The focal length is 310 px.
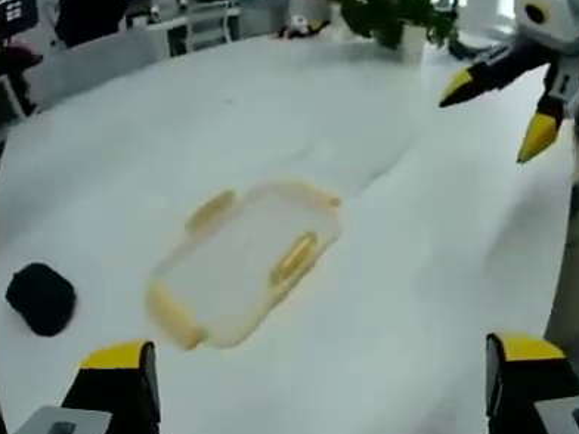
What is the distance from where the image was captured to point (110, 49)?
2.731 ft

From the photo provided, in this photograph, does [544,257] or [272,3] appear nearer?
[544,257]

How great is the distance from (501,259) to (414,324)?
0.120 meters

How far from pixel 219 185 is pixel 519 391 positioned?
1.134ft

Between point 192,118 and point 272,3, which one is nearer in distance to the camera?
point 192,118

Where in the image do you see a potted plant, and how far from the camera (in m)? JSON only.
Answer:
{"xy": [396, 5], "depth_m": 0.662}

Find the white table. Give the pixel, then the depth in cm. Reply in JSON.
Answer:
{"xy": [403, 329], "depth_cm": 21.4}

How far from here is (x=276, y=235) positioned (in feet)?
0.971

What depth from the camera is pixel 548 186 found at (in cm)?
32.3

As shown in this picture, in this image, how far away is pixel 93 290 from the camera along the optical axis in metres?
0.252

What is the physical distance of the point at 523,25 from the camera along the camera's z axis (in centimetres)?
19.4

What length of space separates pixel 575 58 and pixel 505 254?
0.212 m

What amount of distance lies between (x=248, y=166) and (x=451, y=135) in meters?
0.313

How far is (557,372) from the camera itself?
5.8cm

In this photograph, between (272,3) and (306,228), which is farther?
(272,3)

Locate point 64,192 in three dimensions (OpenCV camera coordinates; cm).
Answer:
(-33.7, -2.9, 37.6)

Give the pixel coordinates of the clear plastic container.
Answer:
[244,260]

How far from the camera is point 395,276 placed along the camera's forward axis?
25.0 cm

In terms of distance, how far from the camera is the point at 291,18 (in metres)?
1.106

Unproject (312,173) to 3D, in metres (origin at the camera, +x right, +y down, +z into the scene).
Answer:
(0.027, -0.051, 0.367)
